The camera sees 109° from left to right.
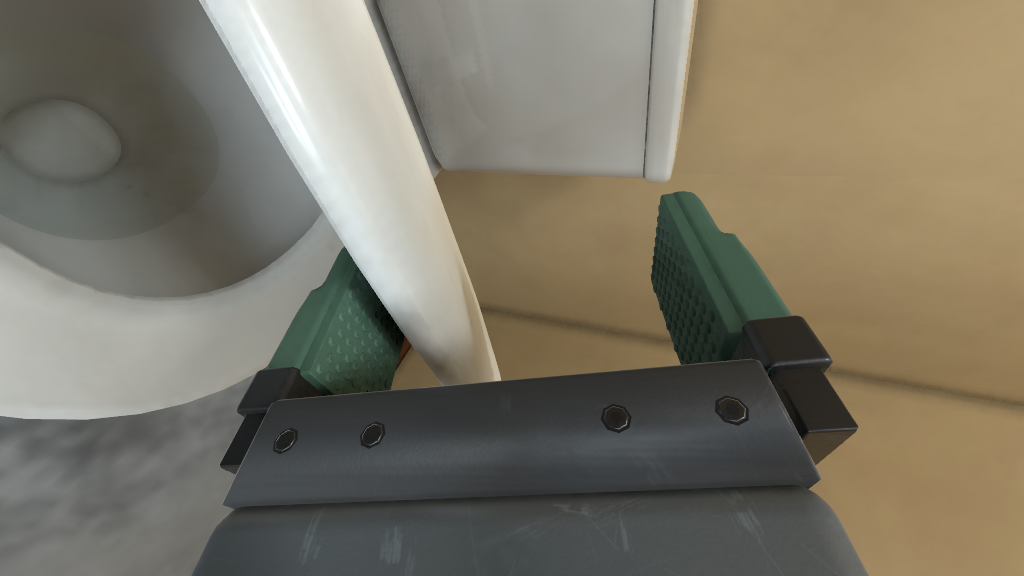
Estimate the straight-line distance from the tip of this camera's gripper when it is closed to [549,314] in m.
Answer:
1.05

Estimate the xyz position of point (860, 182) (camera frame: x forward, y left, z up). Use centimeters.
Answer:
(58.8, -56.2, 17.0)

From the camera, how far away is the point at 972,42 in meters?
0.44

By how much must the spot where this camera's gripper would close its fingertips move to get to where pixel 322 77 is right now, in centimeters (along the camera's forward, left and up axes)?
(-5.7, 4.0, 3.3)

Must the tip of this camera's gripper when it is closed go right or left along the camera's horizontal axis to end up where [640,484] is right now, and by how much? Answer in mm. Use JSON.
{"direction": "right", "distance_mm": 17}

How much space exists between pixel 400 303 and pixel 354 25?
0.08m

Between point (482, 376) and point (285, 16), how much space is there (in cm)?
13.0

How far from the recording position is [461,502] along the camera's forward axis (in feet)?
0.18

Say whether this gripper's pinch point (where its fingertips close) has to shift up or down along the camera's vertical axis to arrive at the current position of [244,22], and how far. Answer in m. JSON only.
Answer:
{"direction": "up", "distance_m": 0.036}

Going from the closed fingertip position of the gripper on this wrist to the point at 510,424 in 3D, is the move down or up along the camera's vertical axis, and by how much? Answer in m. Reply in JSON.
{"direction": "down", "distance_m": 0.033}

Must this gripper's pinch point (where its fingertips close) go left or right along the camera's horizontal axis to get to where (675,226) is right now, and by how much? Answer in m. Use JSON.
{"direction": "right", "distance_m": 0.043}

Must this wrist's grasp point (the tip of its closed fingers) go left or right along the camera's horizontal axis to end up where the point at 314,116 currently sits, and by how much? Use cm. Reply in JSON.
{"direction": "left", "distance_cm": 4.1}

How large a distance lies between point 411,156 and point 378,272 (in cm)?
6.0

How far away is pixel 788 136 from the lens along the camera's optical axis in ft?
1.90

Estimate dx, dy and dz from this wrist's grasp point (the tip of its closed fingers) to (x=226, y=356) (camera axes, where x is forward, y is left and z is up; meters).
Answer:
(0.220, 0.277, -0.076)

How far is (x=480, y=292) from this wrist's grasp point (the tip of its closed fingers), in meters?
1.10

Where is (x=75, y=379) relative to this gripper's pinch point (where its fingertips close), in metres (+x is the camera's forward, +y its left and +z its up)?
(0.131, 0.315, -0.076)

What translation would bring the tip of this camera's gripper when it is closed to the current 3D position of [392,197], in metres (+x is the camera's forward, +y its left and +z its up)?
(-0.038, 0.032, 0.013)

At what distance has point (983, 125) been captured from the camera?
0.49m

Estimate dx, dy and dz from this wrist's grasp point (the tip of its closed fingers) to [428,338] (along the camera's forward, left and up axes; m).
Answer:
(-0.017, 0.028, -0.026)
